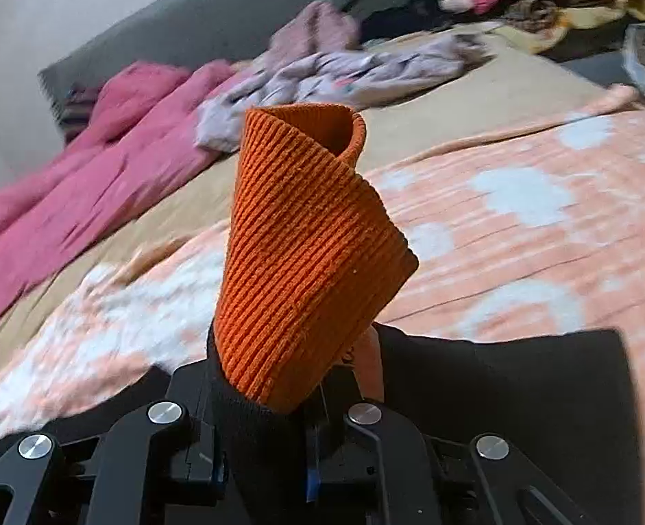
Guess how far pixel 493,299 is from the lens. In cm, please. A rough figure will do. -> It's roughly 31 centimetres from the lens.
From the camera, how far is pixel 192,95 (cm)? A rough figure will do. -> Somewhere near 131 centimetres.
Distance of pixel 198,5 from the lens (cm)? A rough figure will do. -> Around 168 centimetres.
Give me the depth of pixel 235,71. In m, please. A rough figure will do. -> It's 1.60 metres away.
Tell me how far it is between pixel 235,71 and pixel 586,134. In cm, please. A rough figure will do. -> The distance is about 149 centimetres.
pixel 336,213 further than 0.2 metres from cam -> no
